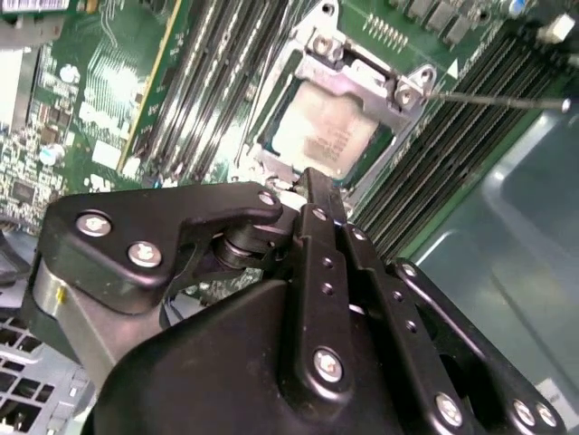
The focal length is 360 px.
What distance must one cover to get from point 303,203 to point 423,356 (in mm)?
75

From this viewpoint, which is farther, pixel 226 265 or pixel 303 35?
pixel 303 35

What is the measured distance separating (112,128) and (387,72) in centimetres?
14.0

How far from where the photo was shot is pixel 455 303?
0.183 meters

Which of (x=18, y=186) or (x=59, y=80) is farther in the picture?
(x=18, y=186)

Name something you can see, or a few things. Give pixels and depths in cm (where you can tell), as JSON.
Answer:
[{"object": "thin lever", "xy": [493, 99]}, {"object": "socket", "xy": [312, 68], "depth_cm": 15.6}, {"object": "cpu", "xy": [321, 136], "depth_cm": 17.9}]

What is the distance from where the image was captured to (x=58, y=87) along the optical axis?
0.570ft

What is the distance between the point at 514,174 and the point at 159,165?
0.186 metres

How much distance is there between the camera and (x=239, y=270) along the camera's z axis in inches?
4.50

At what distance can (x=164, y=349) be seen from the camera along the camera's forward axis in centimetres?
6.1

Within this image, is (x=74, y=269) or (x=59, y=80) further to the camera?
(x=59, y=80)

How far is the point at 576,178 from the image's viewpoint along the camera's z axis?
0.510ft

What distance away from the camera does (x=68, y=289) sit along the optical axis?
71mm

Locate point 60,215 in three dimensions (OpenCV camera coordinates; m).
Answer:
(-0.046, 0.000, 0.071)

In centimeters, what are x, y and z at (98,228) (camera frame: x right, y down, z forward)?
(-3.9, 0.3, 7.3)

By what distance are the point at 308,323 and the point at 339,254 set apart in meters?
0.035

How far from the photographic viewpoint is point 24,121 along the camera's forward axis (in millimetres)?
180

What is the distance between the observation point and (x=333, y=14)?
0.516ft
